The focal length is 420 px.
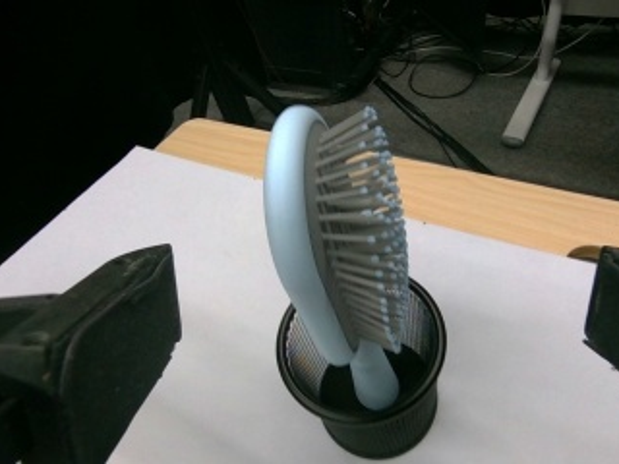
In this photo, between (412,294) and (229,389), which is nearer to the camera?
(412,294)

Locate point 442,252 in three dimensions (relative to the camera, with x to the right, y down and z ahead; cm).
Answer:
(11.6, 1.8, 35.8)

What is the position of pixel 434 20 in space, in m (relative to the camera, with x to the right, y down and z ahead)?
(0.506, -0.857, 1.654)

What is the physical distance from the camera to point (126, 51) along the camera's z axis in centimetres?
132.6

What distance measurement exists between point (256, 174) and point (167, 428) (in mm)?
298

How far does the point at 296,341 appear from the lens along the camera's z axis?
0.811 ft

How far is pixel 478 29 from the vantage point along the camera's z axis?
1547 mm

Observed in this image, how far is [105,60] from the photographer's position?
1278 millimetres

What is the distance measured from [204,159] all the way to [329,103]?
121.5cm

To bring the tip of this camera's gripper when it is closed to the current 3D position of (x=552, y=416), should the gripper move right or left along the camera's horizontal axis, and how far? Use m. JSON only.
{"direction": "right", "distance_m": 0.138}

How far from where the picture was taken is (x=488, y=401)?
273 millimetres

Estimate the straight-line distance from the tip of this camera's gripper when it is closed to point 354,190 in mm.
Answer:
31

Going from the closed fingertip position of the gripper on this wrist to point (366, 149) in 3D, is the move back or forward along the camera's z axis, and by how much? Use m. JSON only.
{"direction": "forward", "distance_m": 0.027}

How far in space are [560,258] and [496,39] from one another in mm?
1741

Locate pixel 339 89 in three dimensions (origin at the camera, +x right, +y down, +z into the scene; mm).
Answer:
(120, -556, 1637)

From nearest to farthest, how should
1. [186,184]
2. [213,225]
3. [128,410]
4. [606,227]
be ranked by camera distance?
[128,410] → [606,227] → [213,225] → [186,184]

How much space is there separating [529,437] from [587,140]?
4.339 feet

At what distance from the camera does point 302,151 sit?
12.8cm

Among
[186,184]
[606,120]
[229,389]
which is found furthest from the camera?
[606,120]

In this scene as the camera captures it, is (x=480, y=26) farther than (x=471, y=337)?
Yes

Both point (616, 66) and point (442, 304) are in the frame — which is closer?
point (442, 304)

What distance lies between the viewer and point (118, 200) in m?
0.508

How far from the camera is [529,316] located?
302mm

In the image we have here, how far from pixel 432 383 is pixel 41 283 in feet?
1.351

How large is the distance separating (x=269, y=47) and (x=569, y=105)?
1.102m

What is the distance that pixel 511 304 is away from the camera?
0.311 meters

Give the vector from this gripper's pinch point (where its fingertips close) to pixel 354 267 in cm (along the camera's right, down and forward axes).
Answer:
(-0.3, 0.6, 3.0)
